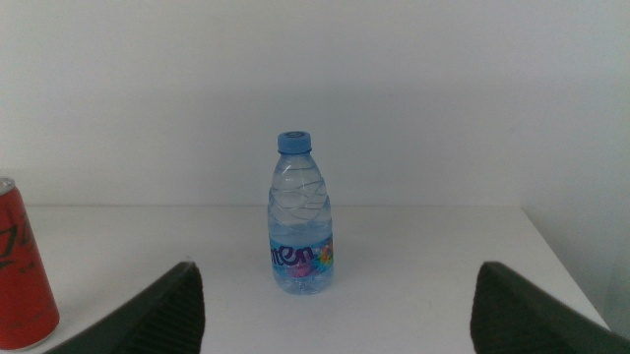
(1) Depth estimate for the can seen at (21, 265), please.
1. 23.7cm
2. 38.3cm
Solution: 2
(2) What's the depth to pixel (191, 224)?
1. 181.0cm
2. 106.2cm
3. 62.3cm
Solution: 3
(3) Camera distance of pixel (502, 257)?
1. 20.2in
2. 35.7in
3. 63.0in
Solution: 1
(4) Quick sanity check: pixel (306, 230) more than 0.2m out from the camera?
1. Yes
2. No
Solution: 1
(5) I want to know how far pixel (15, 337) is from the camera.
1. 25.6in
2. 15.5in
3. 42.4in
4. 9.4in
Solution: 2
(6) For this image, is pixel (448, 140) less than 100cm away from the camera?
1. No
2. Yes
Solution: 2
